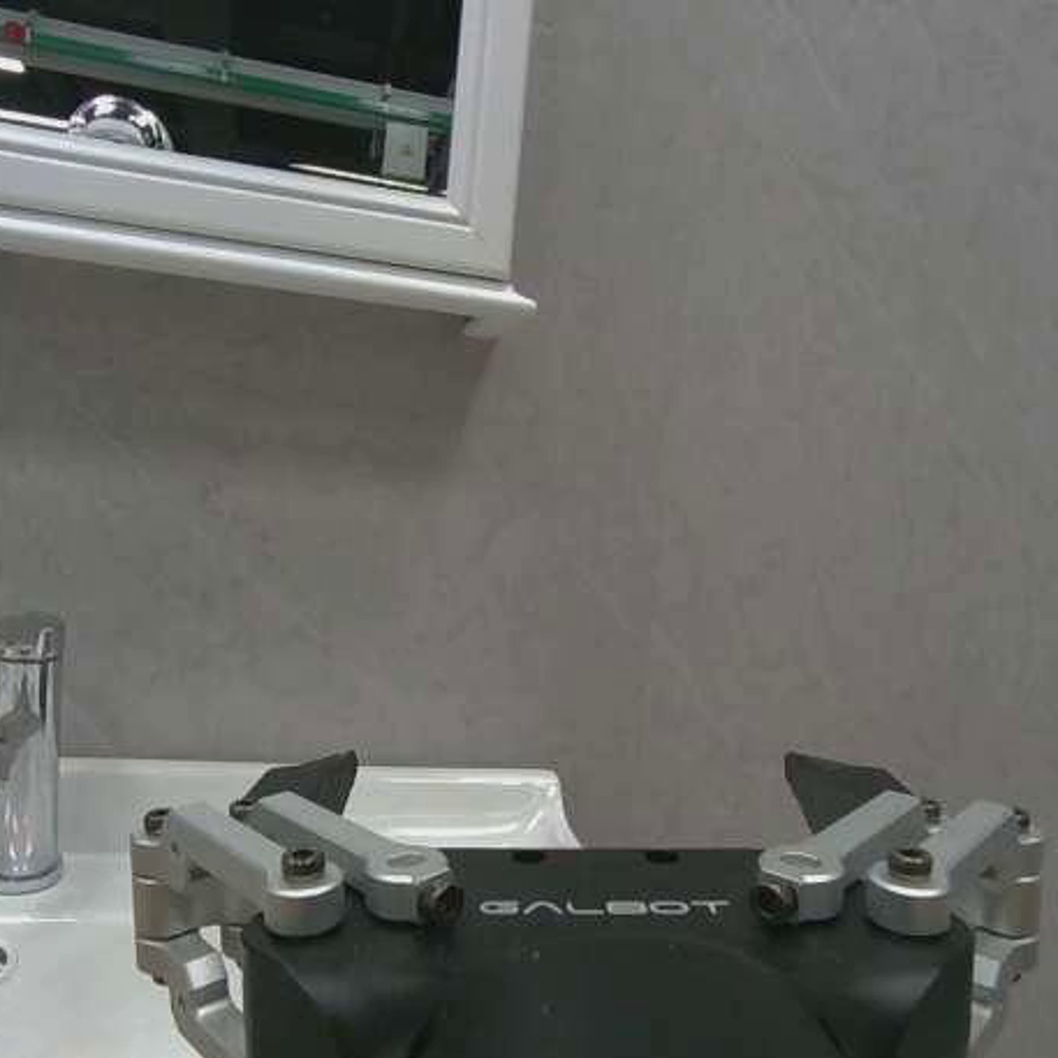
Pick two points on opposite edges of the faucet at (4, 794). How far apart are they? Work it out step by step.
Physical span ≈ 19.6 cm
Edges: (3, 892), (6, 617)
Span in pixels = √((6 - 3)² + (892 - 617)²) = 275 px
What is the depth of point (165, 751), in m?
0.73
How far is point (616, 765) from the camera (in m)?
0.83
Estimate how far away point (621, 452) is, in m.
0.80
